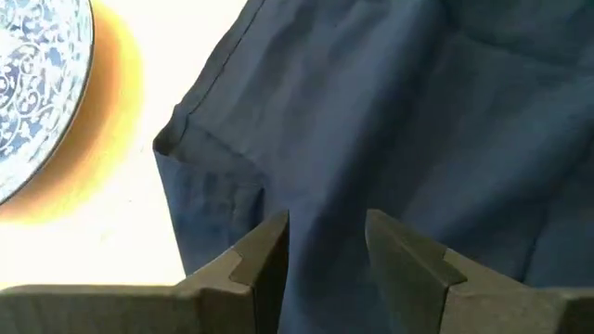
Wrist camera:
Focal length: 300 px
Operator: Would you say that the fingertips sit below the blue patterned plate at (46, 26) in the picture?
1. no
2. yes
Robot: 2. yes
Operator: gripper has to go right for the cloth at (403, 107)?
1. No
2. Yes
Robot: 2. Yes
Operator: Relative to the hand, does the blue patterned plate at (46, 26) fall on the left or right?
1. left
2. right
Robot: 1. left
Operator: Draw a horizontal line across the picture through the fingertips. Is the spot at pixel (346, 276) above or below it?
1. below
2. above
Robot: 1. below
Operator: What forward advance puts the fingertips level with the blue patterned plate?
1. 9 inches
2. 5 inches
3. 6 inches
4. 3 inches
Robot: 3. 6 inches
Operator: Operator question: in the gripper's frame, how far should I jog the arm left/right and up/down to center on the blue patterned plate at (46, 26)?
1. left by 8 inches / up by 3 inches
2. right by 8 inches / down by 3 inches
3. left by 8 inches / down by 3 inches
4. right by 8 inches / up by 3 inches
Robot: 1. left by 8 inches / up by 3 inches
